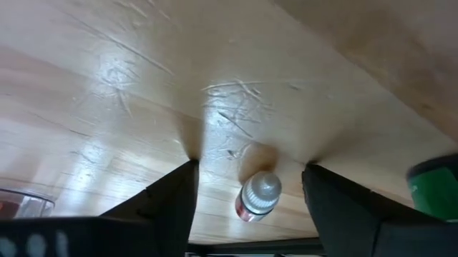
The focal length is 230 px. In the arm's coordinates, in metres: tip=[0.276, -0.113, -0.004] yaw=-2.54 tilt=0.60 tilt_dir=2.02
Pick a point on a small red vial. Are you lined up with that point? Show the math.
Small red vial: pixel (255, 200)
Where the gripper would land if lowered vertically: (252, 171)
Error right in the picture ≈ 0.003 m
Error up in the picture ≈ -0.007 m
Picture right, in the arm's axes = (cos(yaw), sin(yaw)) = (cos(-2.54), sin(-2.54)) = (-0.824, -0.566)
Picture up, in the arm's axes = (-sin(yaw), cos(yaw)) = (0.566, -0.824)
Move = error right × picture right + error up × picture up = 0.003 × (-0.824, -0.566) + (-0.007) × (0.566, -0.824) = (-0.006, 0.004) m
Target = tip + move = (0.276, -0.113) + (-0.006, 0.004) = (0.270, -0.109) m
Distance to move = √((-0.006)² + 0.004²) = 0.007 m
Lined up (within 0.02 m)? 0.007 < 0.02, so yes
